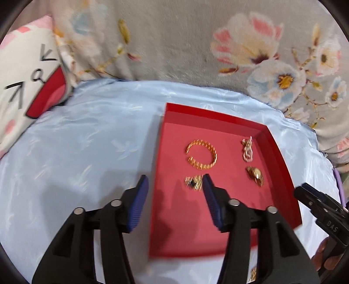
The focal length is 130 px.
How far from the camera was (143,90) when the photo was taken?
1.032 feet

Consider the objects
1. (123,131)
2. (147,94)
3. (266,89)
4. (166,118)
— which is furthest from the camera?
(266,89)

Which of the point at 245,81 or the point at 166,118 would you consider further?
the point at 245,81

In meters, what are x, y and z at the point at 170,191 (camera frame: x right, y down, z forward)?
(-0.006, 0.070, 0.182)

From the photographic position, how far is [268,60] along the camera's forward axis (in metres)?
0.246

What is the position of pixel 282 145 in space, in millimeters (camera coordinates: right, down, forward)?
(305, 12, 289)

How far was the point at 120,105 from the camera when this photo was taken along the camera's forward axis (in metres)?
0.264

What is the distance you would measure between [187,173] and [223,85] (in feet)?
0.947

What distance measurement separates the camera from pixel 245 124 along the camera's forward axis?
10.50 inches

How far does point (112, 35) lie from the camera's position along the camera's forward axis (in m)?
0.231

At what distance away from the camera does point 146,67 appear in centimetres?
32.0

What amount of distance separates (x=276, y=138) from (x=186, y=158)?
271 millimetres

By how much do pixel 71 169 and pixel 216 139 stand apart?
275mm

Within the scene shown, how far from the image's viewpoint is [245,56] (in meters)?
0.261

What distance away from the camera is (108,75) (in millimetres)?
336

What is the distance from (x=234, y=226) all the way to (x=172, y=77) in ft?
1.221

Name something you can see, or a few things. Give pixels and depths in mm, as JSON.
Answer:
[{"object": "tray", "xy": [269, 153], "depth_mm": 244}]

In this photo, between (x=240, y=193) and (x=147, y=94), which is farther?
(x=147, y=94)
